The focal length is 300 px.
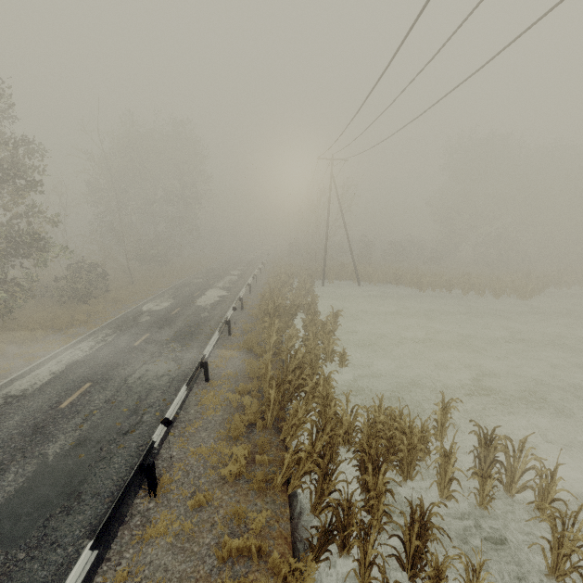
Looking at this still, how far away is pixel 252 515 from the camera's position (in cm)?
607

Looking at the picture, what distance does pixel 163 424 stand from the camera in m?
7.51

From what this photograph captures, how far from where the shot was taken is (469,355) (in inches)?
602

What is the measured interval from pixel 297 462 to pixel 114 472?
4519 millimetres

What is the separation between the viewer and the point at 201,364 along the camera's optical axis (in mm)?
11629

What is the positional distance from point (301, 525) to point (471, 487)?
14.9ft

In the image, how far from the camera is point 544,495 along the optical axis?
635 centimetres

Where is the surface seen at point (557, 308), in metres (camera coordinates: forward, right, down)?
(22.56, 20.32, 1.28)

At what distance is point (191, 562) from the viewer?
219 inches

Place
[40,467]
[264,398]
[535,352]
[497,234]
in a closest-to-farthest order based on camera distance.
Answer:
[40,467] → [264,398] → [535,352] → [497,234]

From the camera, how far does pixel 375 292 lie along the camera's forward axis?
28.1 meters

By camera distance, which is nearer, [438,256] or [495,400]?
[495,400]

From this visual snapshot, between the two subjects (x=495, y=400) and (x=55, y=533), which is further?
(x=495, y=400)

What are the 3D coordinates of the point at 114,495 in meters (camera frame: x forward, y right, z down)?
(6.76, -4.02, 4.63)

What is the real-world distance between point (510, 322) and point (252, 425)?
62.9ft

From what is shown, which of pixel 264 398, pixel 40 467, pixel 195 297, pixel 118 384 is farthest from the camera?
pixel 195 297

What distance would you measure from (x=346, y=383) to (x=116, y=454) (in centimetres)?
853

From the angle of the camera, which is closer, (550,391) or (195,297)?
(550,391)
